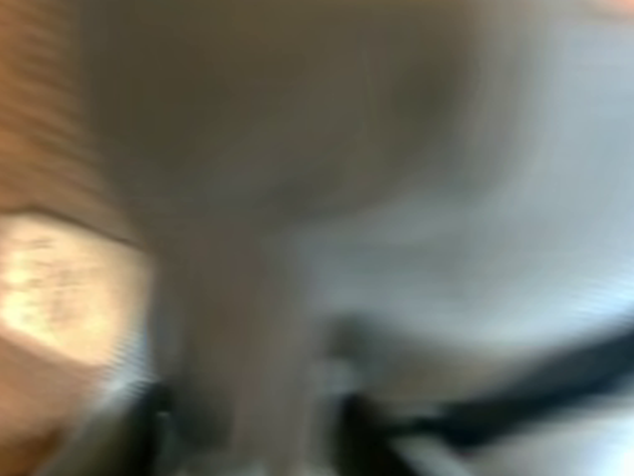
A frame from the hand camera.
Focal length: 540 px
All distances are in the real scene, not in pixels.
Measured point to point, the spot at pixel (534, 471) and the spot at pixel (296, 440) are 0.04 m apart.
Going straight from the spot at pixel (406, 119) to the spot at pixel (563, 379) covers 0.05 m.
The distance from the camera to the spot at pixel (296, 440) is 0.10 m.
The distance between the lens and the spot at pixel (406, 119) is 0.07 m.
The estimated depth of the spot at pixel (534, 471) from the camera is 0.10 m.
The spot at pixel (564, 319) is at a depth of 0.09 m.
The distance between the lens and the spot at pixel (244, 204) is 0.08 m.
The z-distance from the camera to the spot at pixel (563, 379) is 0.09 m.
